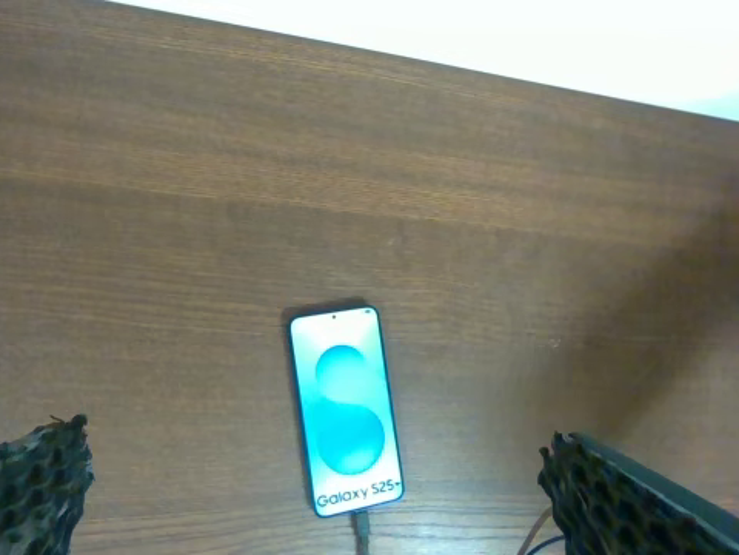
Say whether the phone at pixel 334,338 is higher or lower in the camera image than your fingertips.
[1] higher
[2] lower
[1] higher
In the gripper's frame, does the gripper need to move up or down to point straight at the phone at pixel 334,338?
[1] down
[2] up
[1] down
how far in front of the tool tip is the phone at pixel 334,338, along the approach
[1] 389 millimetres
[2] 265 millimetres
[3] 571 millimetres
[2] 265 millimetres
